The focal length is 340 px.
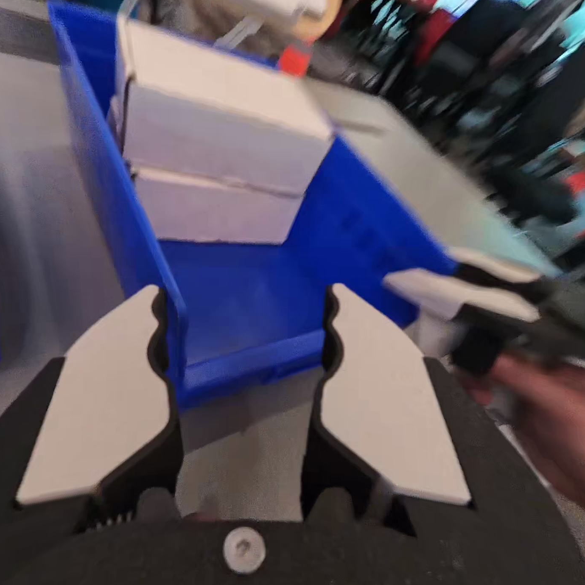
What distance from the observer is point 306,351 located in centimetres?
21.4

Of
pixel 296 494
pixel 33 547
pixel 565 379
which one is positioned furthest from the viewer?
pixel 565 379

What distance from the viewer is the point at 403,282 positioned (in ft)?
0.843

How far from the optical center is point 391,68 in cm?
328.6

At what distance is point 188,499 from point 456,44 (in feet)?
10.786

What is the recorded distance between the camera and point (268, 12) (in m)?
0.422

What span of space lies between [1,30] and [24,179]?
26.6cm

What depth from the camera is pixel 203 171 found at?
0.259 meters

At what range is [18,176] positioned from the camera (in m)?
0.255

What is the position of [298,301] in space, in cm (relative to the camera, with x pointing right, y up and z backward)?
(0.3, -1.0, -31.5)

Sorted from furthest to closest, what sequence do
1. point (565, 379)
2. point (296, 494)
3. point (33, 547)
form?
1. point (565, 379)
2. point (296, 494)
3. point (33, 547)

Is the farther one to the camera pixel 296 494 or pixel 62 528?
pixel 296 494

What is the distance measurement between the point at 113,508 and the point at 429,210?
2.038 ft

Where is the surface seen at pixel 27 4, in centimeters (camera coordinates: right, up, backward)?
(-35.1, 37.8, -43.3)

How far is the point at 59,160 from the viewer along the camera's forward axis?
0.941ft

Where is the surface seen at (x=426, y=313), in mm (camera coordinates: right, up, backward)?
(93, -16, -257)

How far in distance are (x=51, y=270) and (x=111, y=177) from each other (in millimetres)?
94

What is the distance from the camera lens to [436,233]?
551mm

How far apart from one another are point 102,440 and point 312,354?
16.3 centimetres

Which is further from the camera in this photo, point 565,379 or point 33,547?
point 565,379

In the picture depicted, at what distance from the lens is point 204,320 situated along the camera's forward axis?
25.3 cm

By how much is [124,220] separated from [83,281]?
0.279ft
